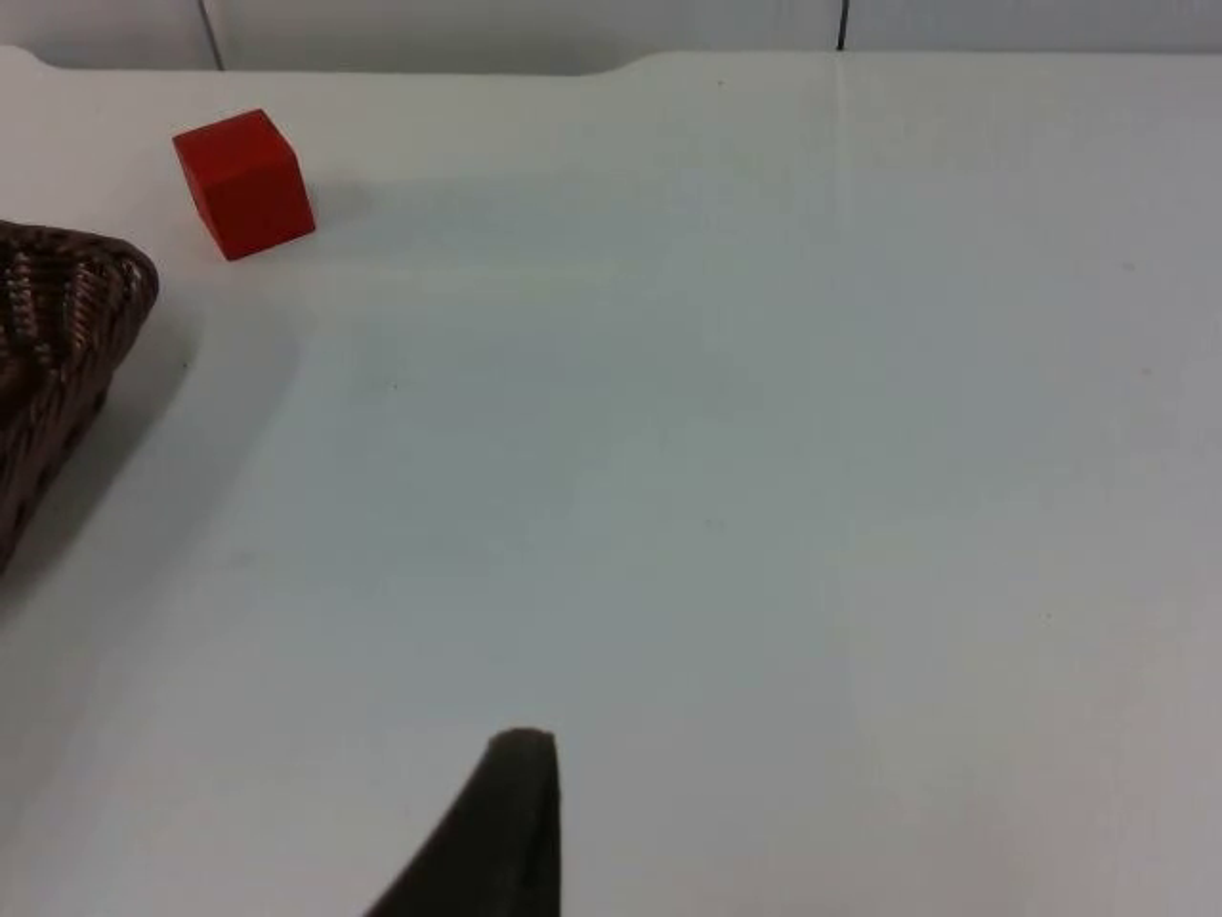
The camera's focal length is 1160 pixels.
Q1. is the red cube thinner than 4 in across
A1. yes

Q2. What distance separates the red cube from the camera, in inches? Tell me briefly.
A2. It's about 22.8 in away.

